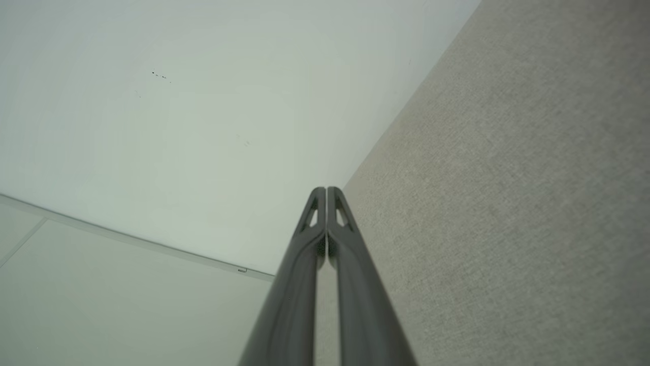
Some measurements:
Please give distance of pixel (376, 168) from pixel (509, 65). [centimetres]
~22.2 cm

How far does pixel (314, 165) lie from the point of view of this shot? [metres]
~0.749 m

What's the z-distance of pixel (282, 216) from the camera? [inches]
~35.4 in

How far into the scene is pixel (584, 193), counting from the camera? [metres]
~0.138 m

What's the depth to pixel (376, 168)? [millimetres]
~408 mm

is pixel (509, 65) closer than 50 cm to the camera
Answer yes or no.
yes

